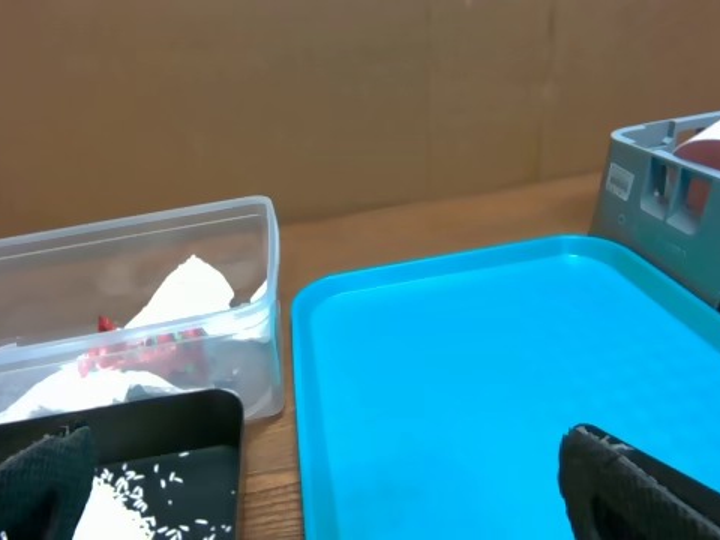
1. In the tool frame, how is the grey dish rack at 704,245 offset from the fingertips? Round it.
28 cm to the right / 7 cm down / 26 cm forward.
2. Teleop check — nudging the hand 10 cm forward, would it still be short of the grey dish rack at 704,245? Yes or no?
Yes.
